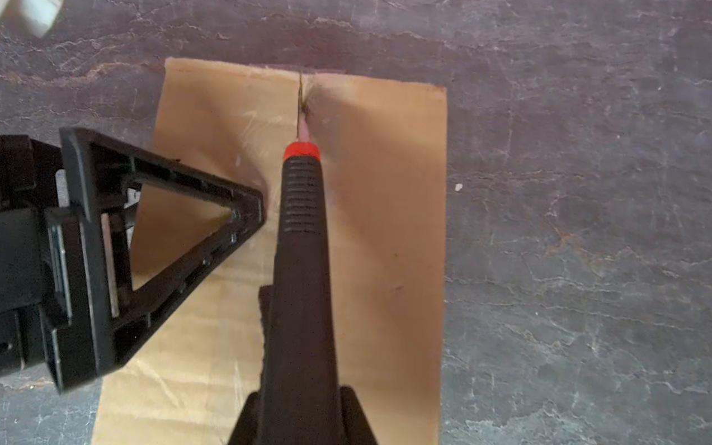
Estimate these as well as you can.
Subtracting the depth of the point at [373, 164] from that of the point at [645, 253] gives 0.195 metres.
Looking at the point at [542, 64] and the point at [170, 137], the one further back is the point at [542, 64].
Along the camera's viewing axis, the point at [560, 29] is 0.385 metres out.
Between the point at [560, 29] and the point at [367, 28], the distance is 0.182 metres.
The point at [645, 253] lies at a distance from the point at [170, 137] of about 0.379 metres.
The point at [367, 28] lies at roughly 0.359 metres from the camera.
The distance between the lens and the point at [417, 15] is 0.368 metres.
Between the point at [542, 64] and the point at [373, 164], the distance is 0.291 metres.
